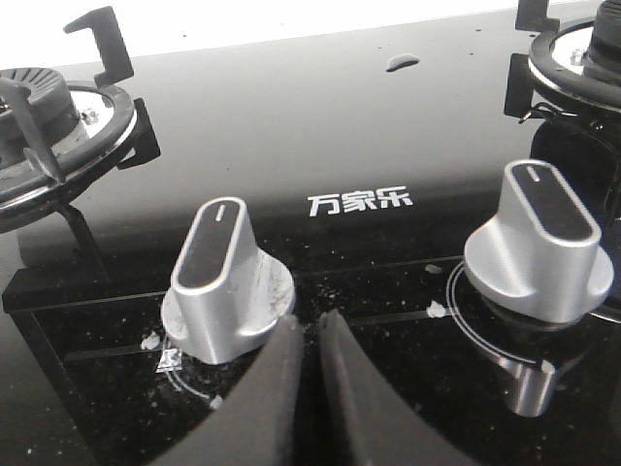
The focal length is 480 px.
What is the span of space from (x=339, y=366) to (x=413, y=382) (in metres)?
0.072

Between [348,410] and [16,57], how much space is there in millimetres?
572

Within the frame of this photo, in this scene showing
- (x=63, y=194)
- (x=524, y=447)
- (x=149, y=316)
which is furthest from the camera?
(x=63, y=194)

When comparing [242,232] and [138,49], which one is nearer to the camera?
[242,232]

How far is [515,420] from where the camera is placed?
129mm

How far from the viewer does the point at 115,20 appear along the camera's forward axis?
1.099 feet

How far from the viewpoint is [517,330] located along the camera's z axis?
0.502 feet

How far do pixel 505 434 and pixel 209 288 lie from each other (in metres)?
0.087

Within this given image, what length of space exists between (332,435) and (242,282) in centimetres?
7.2

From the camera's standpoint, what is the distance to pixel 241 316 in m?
0.143

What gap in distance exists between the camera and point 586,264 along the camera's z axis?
12.8 centimetres

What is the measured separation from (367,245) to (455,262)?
0.115ft

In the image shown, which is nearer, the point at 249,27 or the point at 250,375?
the point at 250,375

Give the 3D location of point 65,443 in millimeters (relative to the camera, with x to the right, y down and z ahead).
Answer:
(-71, 66, 140)

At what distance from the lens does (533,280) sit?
0.142 metres

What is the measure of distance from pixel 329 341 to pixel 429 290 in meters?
0.089

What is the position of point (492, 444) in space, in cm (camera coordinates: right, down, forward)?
(4.7, 6.0, 12.5)

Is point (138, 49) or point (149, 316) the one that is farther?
point (138, 49)

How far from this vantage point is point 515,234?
14.7 centimetres

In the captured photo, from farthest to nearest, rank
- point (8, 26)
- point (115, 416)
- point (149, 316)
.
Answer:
1. point (8, 26)
2. point (149, 316)
3. point (115, 416)

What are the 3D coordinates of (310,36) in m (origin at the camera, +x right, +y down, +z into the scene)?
(-0.001, -0.169, 0.457)

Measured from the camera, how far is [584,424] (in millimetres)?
126

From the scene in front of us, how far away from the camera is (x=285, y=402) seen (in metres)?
0.071
